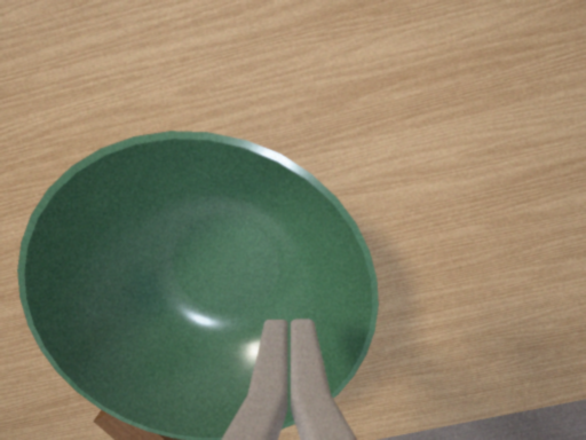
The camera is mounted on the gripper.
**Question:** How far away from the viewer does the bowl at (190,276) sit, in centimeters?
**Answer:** I'd say 18.3 cm.

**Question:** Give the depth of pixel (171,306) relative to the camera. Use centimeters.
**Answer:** Roughly 18.6 cm.

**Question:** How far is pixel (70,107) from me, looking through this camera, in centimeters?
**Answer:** The depth is 15.5 cm.

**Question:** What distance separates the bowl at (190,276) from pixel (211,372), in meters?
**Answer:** I get 0.064 m.

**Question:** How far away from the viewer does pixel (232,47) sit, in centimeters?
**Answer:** I'd say 14.8 cm.

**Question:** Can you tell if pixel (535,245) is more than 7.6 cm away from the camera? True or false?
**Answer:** true

